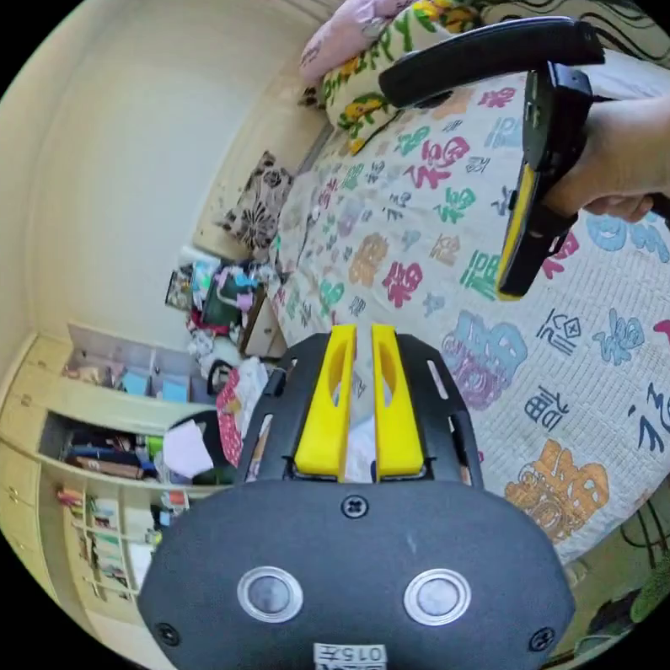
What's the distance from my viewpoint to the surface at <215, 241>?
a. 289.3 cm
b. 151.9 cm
b.

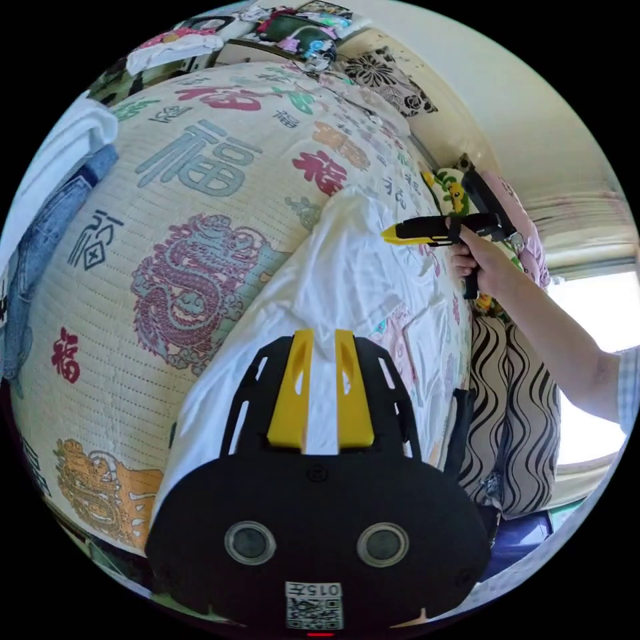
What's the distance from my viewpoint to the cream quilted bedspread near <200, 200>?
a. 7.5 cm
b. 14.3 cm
b.

